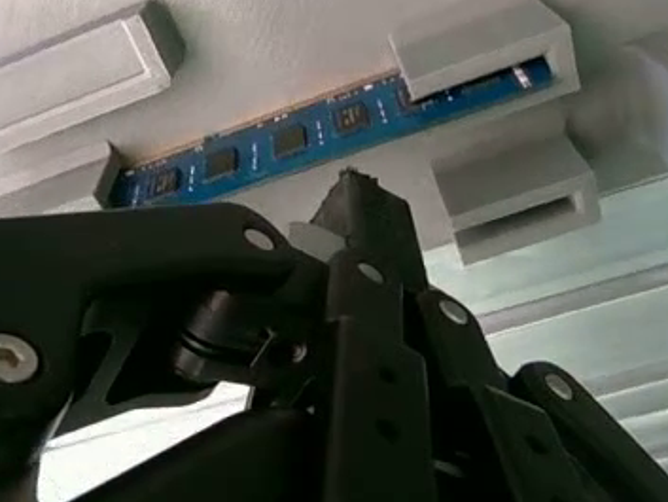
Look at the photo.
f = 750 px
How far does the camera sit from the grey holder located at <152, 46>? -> 6.5 inches
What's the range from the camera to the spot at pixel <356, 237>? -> 5.5 inches
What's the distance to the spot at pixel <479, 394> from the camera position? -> 4.1 inches
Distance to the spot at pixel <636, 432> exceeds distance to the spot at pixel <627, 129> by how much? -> 2.7 inches
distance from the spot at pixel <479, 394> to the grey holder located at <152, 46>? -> 4.3 inches
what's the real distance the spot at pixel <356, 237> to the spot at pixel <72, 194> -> 3.0 inches
